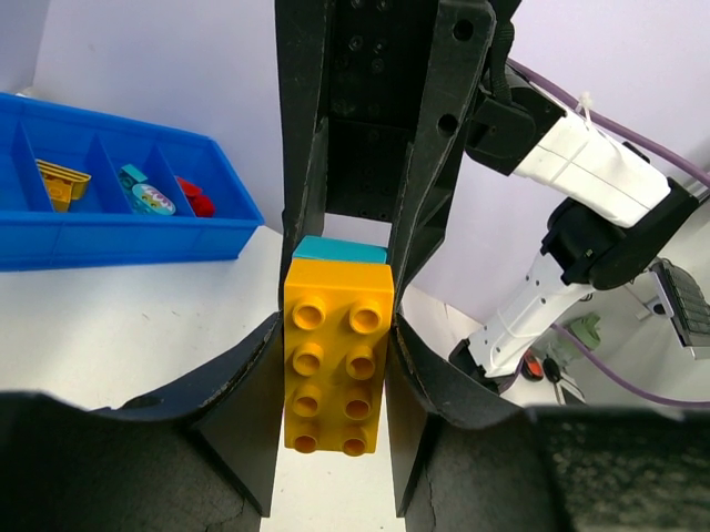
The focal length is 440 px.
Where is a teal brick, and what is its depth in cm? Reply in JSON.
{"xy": [340, 252], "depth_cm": 14.9}
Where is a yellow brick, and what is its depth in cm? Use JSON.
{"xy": [335, 354], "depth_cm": 13.0}
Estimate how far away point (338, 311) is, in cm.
12.5
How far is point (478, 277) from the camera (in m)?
0.91
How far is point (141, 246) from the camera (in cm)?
52.4
